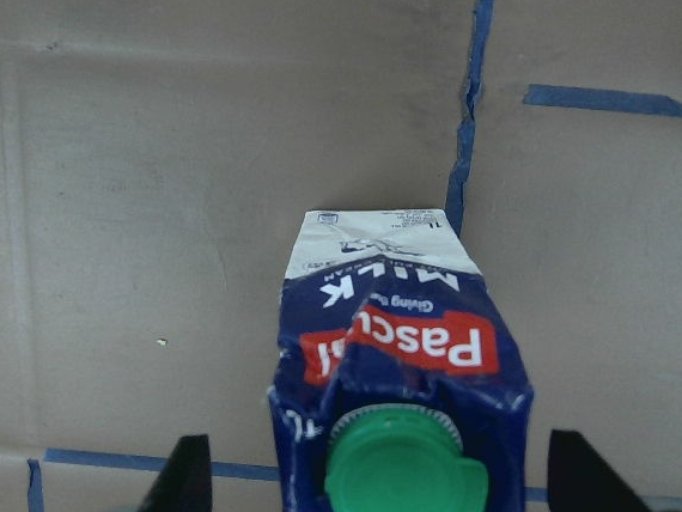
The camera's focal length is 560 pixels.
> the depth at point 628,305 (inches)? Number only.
12.3
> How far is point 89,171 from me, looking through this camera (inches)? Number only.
11.5
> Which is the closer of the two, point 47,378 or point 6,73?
point 6,73
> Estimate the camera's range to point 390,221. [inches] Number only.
10.7
